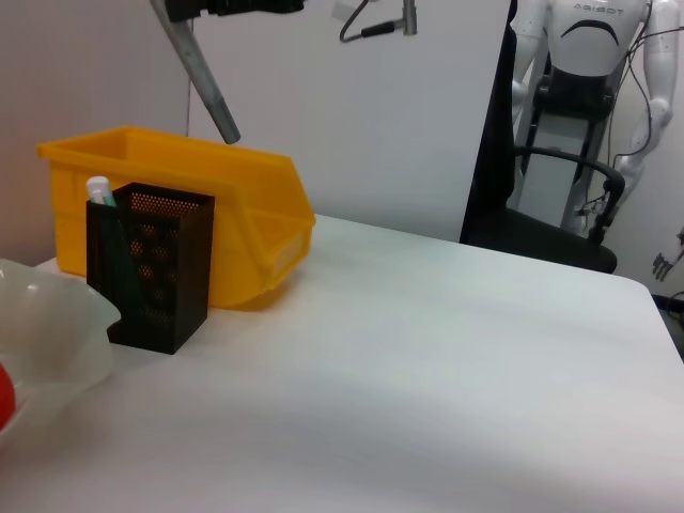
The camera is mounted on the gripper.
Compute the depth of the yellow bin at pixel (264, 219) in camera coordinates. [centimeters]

Somewhere near 65.6 cm.

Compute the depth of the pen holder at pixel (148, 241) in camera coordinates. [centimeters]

Somewhere near 46.5 cm.

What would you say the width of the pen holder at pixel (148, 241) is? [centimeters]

My estimate is 9.6 cm.

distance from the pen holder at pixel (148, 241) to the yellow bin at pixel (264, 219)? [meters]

roughly 0.203 m

